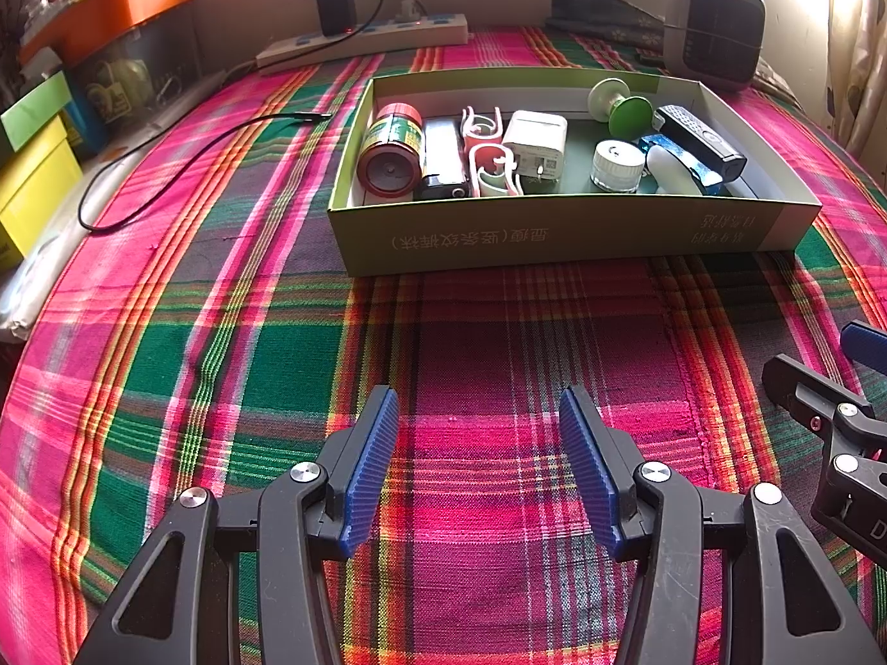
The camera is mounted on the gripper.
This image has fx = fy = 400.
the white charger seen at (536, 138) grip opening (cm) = 3.2
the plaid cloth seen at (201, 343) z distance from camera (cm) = 14.1
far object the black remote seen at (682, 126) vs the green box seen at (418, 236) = black remote
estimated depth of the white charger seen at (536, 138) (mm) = 191
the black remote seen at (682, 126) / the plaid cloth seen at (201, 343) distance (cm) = 28.7
